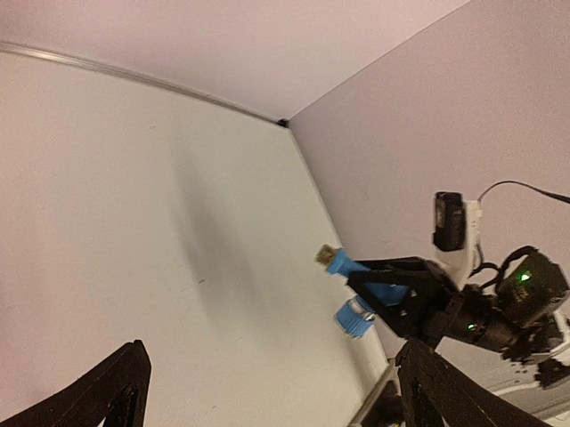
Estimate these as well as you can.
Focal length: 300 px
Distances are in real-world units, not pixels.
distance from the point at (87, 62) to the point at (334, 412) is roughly 74 cm
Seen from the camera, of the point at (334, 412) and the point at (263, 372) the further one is the point at (334, 412).
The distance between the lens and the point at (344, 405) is 48 cm.
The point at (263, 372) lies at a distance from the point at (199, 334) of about 12 cm.
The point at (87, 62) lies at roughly 39 cm from the camera.
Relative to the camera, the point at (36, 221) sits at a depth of 25 cm.
